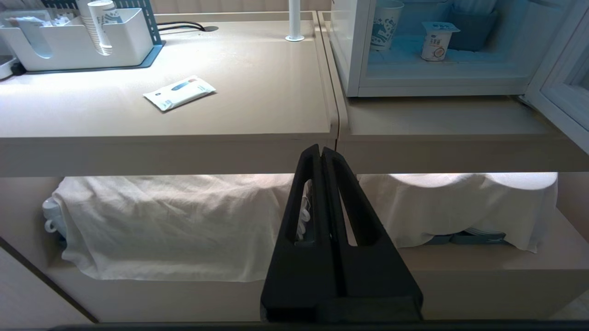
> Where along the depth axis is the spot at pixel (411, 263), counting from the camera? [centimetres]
The spot at pixel (411, 263) sits about 87.7 centimetres away.
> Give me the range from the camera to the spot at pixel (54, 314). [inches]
Roughly 40.9 inches.
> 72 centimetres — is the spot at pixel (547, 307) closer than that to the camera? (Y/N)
N
